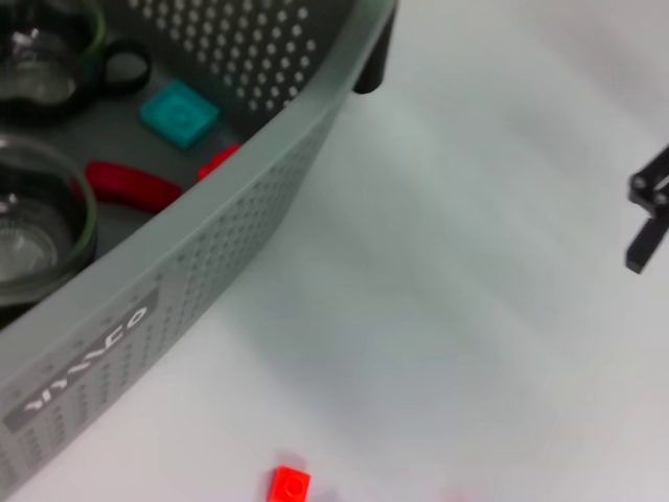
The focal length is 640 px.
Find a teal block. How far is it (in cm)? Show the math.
Position in the image: (180, 114)
Edge pixels: (154, 96), (204, 132)
Size in pixels = √((204 - 154)² + (132 - 96)²) = 62 px
Real size ≈ 3.4 cm
Depth = focal length · real size / size in pixels = 640 · 3.4 / 62 = 35.1 cm
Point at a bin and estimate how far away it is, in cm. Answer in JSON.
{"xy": [273, 209], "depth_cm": 28.8}
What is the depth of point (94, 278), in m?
0.15
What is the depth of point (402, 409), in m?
0.33
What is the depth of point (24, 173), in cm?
29.4
